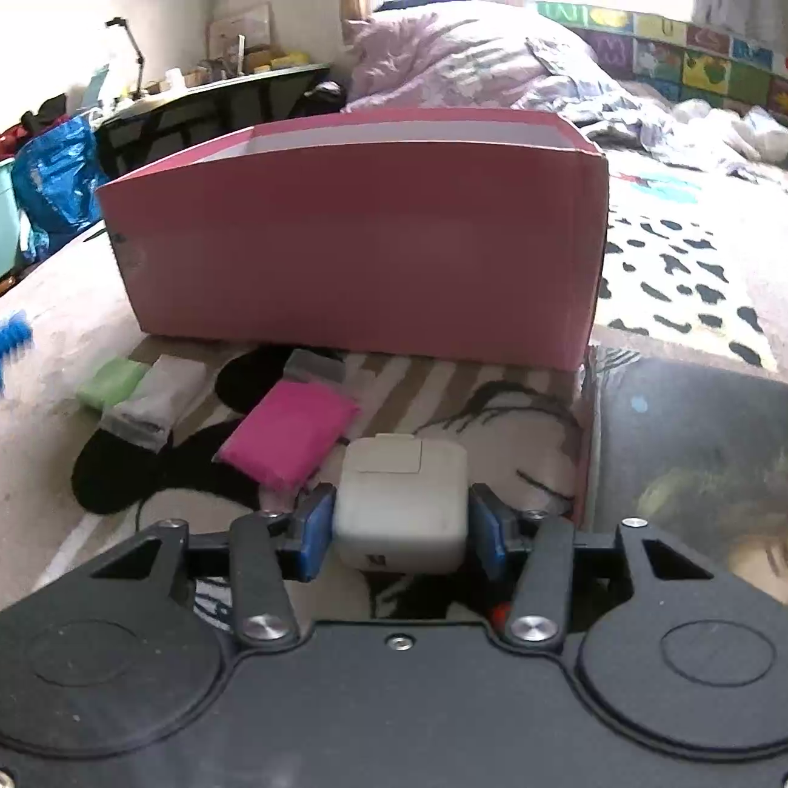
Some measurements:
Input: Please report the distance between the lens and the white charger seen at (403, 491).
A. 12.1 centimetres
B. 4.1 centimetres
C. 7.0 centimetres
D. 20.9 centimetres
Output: A
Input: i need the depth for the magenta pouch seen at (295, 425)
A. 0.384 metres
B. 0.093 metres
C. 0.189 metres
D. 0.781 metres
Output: C
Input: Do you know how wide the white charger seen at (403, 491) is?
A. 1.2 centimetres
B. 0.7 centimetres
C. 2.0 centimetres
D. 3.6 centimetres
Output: D
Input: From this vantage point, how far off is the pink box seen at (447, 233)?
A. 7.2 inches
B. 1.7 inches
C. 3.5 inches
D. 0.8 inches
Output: A
